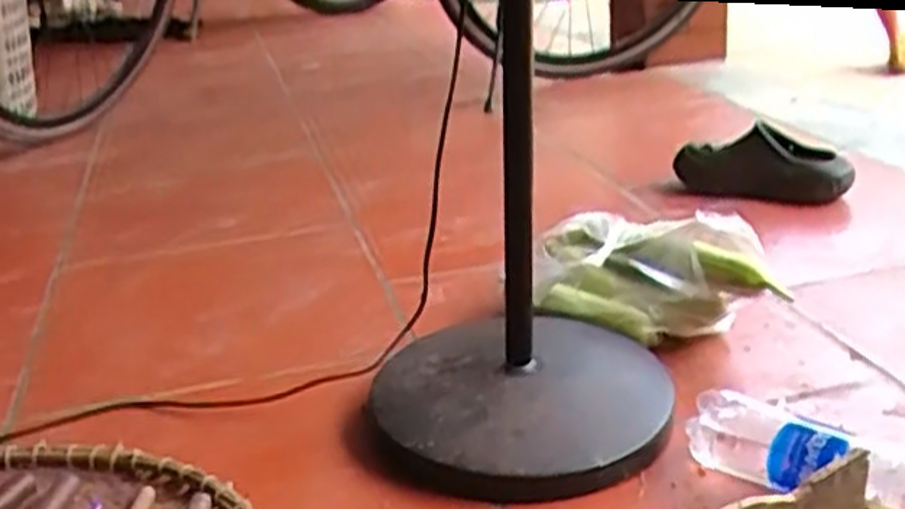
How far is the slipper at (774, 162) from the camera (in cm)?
138.0
